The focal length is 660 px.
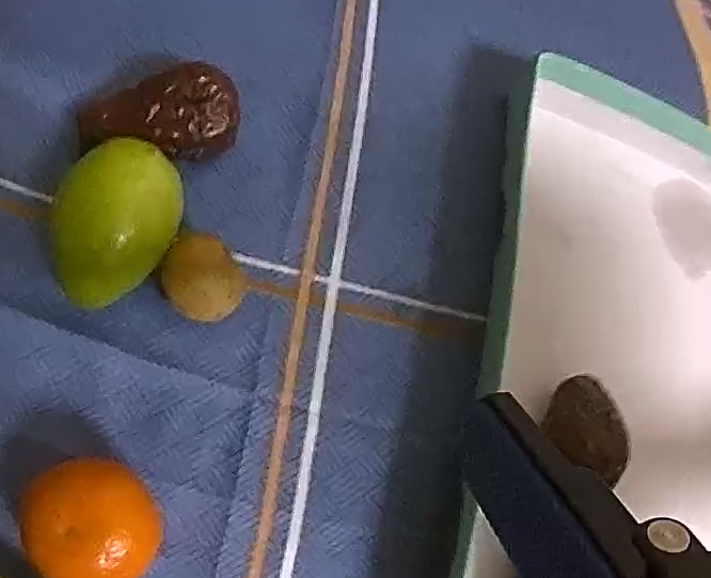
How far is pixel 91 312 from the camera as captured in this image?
0.188 metres

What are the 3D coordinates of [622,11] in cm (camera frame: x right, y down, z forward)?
(15.1, -13.8, 30.8)

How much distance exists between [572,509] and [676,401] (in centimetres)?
19.3

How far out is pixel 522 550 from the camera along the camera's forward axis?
96 mm

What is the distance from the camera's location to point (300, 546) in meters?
0.190

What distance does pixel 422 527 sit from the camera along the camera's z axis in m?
0.204

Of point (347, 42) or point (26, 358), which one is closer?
point (26, 358)

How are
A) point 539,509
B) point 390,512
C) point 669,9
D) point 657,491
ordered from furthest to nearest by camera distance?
point 669,9 → point 657,491 → point 390,512 → point 539,509

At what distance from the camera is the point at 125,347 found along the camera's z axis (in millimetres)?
189

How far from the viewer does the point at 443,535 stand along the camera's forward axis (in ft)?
0.674

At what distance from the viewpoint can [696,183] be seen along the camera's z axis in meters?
0.288

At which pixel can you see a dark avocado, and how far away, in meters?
(169,108), 0.191 meters

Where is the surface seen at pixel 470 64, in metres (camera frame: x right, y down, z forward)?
(0.052, -0.091, 0.263)

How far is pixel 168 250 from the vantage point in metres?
0.187

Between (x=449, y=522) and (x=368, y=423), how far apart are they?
0.045 meters

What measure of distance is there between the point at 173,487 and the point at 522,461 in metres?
0.120

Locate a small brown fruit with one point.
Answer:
(201, 276)

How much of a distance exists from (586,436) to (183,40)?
0.651 feet

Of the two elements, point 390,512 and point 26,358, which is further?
point 390,512
